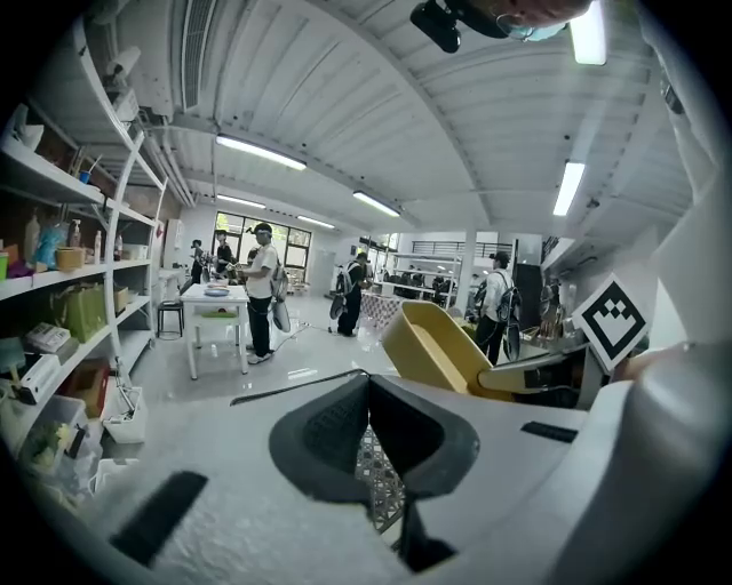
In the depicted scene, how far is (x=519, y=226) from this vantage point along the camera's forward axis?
288.1cm

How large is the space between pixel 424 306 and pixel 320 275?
205.93 inches

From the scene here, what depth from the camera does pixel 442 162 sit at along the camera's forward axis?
6.775 feet

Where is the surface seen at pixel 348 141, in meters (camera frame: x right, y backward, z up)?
(-0.243, -1.943, 2.087)

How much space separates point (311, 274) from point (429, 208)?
375.5cm

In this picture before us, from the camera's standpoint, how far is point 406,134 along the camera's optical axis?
65.71 inches

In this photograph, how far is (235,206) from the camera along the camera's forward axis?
13.558ft

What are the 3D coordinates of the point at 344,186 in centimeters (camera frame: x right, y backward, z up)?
(-39.5, -296.0, 197.7)

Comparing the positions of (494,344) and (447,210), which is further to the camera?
(447,210)

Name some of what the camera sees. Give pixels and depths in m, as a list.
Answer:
- table [217, 299]: 1.222 m
- container [440, 349]: 0.225 m

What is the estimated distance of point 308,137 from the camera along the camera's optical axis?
1884mm

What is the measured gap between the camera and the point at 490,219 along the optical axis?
3.253 m

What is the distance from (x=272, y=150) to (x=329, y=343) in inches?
113.24

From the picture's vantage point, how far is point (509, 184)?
6.578 ft

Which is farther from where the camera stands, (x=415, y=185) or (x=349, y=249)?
(x=349, y=249)

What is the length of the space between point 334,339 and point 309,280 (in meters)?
2.880

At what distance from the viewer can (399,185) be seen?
301.2 centimetres

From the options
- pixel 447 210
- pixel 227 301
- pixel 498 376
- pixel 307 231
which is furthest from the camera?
pixel 307 231
